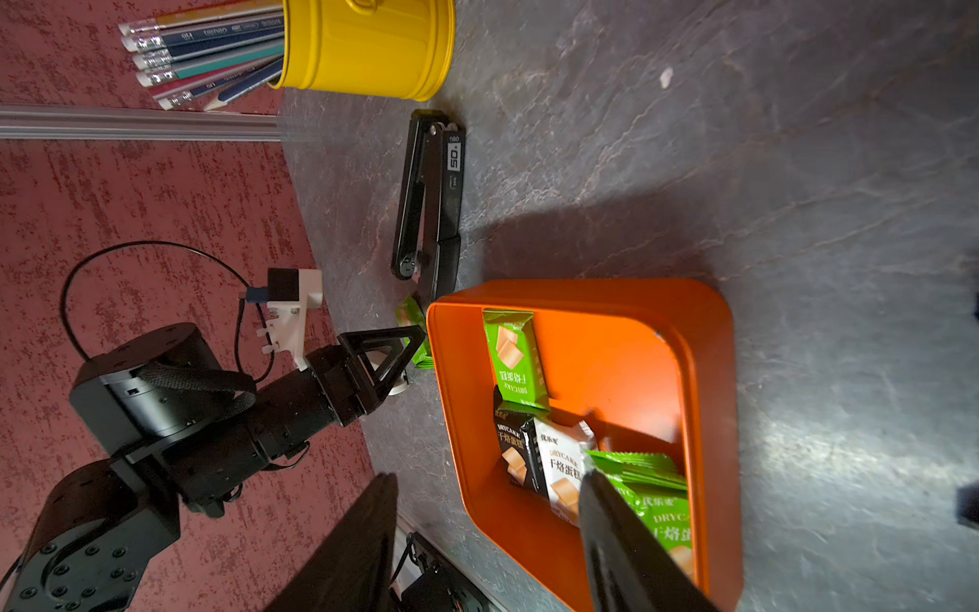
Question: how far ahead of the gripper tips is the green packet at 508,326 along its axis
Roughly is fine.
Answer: 16 centimetres

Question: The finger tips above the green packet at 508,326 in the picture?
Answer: No

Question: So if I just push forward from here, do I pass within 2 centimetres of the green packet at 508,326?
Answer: No

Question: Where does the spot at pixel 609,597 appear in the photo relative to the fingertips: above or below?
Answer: Below

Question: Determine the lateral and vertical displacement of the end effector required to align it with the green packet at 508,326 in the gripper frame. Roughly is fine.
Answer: 2 centimetres right, 4 centimetres down

